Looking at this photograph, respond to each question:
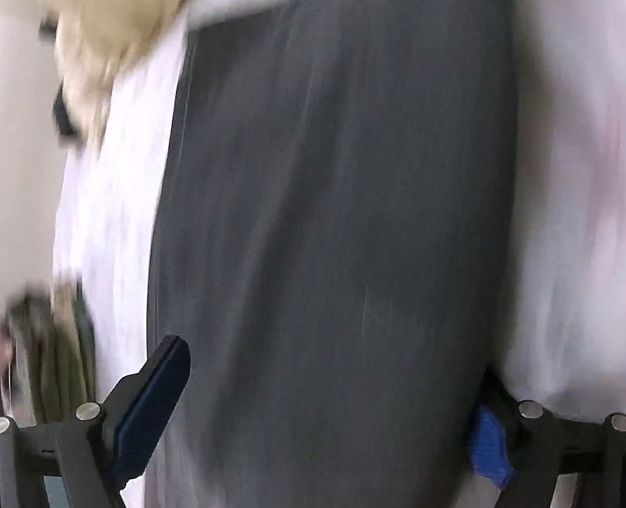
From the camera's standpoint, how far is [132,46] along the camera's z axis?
0.40 meters

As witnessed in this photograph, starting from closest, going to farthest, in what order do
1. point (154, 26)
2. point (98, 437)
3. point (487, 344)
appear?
point (98, 437) → point (487, 344) → point (154, 26)

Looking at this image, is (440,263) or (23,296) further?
(23,296)

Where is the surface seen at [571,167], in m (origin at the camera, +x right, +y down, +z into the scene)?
(0.075, -0.025, 0.079)

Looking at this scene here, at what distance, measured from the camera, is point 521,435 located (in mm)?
63

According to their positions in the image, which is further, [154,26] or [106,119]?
[106,119]

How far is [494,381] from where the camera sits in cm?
8.7

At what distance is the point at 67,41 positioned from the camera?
398 millimetres

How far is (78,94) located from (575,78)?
2.769ft

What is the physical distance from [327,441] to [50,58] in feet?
6.05

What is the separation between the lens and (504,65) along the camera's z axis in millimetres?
82

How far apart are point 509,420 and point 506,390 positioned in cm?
1.7

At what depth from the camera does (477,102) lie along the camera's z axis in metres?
0.09

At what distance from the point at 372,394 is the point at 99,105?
76.9cm

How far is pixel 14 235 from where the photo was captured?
45.99 inches

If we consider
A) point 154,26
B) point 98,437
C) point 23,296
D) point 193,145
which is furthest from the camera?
point 23,296

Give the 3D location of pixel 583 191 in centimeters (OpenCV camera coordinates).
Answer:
(7.6, -1.7, 7.6)

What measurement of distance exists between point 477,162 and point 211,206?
0.464 ft

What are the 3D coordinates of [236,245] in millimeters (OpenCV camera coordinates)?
(-37, -4, 167)

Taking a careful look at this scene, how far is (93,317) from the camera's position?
0.47m

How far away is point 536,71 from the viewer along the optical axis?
8.6cm

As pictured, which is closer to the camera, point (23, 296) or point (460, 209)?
point (460, 209)
